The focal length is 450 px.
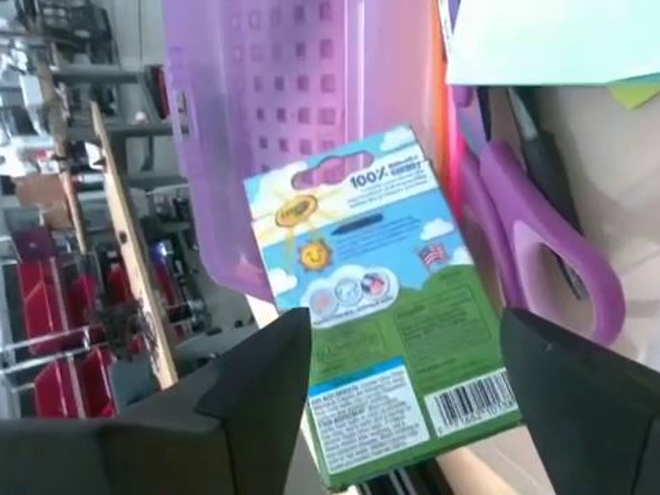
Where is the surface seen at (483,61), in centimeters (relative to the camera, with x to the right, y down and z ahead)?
(4.8, -5.8, 13.4)

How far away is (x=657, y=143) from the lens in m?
0.116

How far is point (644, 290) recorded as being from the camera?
0.414 feet

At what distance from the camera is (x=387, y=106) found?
18.5cm

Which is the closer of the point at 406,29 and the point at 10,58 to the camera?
the point at 406,29

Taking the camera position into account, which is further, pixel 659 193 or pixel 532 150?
pixel 532 150

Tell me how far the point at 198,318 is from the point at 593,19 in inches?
164.25

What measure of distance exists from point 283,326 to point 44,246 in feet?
13.709

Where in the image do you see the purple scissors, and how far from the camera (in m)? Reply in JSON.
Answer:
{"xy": [538, 244], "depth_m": 0.138}

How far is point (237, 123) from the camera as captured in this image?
27.9 cm

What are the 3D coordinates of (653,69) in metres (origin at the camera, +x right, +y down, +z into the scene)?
(0.079, -0.044, 0.102)

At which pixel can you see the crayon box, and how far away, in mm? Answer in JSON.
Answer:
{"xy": [378, 297], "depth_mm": 147}

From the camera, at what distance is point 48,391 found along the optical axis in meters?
3.540

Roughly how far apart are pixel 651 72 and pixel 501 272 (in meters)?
0.075

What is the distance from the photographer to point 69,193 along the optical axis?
2961 millimetres

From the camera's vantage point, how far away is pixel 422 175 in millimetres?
161

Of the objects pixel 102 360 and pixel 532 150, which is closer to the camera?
pixel 532 150

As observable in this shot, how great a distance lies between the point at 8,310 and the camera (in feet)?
13.111

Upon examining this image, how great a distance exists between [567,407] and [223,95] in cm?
25.5
